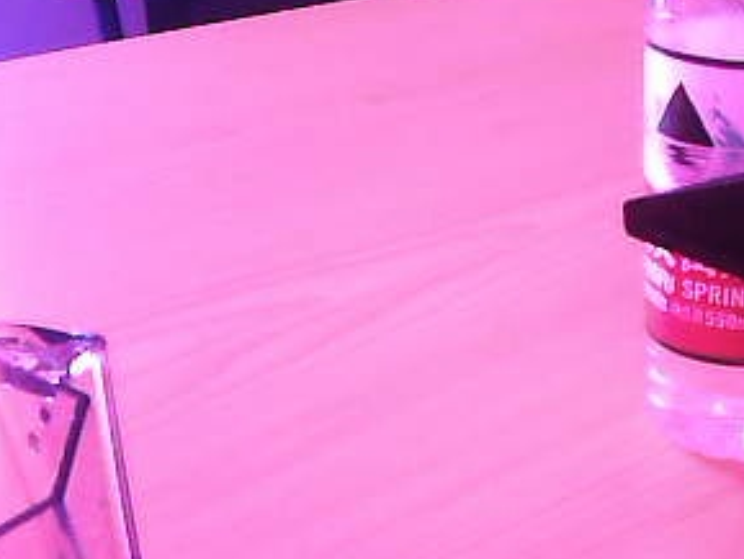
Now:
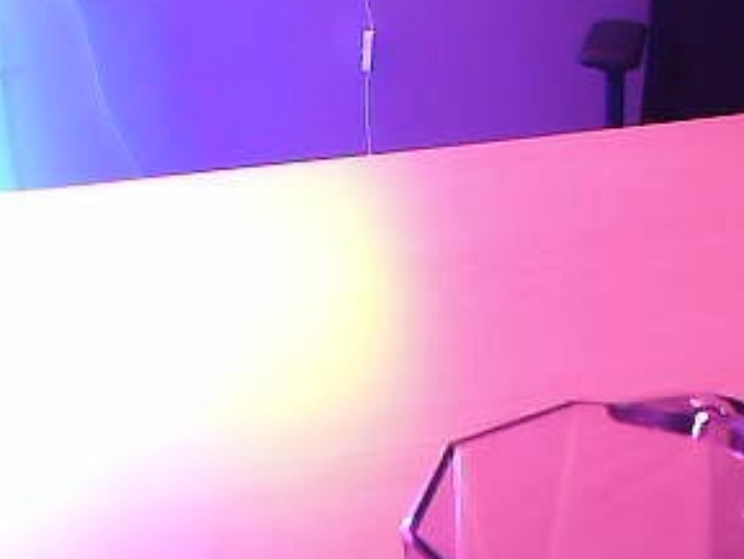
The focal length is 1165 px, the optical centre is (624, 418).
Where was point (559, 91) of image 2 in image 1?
[39, 18]
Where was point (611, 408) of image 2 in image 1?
out of view
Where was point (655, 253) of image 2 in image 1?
[92, 184]
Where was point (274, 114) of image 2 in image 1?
out of view
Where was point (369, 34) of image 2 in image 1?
out of view
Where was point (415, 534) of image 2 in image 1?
out of view
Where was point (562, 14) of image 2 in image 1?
out of view
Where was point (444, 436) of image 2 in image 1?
out of view
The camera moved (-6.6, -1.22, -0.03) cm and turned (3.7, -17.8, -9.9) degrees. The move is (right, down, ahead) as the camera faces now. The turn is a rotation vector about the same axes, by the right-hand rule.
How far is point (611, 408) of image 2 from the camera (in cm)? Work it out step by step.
Match in image 1: out of view, so can't triangulate
Depth by eye ≈ 25.5 cm
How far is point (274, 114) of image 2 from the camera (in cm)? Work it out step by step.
Match in image 1: out of view, so can't triangulate
Depth by eye ≈ 179.1 cm
